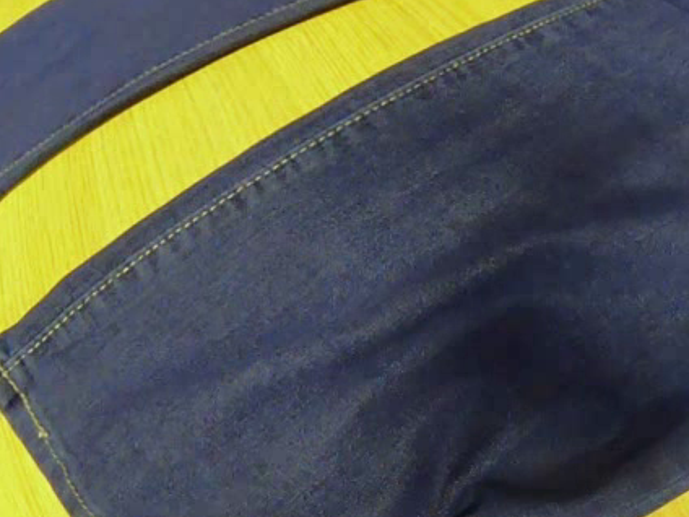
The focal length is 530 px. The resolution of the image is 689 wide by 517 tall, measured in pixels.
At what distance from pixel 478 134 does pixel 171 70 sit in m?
0.130

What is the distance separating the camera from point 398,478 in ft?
0.396

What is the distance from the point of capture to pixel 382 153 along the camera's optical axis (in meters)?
0.159

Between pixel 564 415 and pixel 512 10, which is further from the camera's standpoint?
pixel 512 10

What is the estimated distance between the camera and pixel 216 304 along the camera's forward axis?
0.151 metres

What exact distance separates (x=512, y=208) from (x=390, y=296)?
45 mm

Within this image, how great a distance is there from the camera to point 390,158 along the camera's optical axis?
15.8 cm

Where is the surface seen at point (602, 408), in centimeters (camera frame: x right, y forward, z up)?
(6.7, 11.7, -4.3)

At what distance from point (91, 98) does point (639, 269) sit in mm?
226

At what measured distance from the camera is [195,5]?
0.215 metres

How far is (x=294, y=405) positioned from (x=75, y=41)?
0.244 meters

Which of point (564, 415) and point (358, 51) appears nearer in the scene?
point (564, 415)

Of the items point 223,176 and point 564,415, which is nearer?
point 564,415

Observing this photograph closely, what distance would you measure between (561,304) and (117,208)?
15.5 cm

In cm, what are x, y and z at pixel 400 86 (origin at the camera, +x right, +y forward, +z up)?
(1.6, 16.9, 6.7)

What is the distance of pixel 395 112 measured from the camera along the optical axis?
6.48 inches

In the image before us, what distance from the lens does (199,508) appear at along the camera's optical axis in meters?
0.128

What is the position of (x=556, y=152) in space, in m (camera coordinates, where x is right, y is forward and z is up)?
(0.063, 0.148, 0.039)

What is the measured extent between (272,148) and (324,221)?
0.127ft

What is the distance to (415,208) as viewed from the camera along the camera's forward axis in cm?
14.9

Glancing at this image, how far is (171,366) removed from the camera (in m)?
0.146
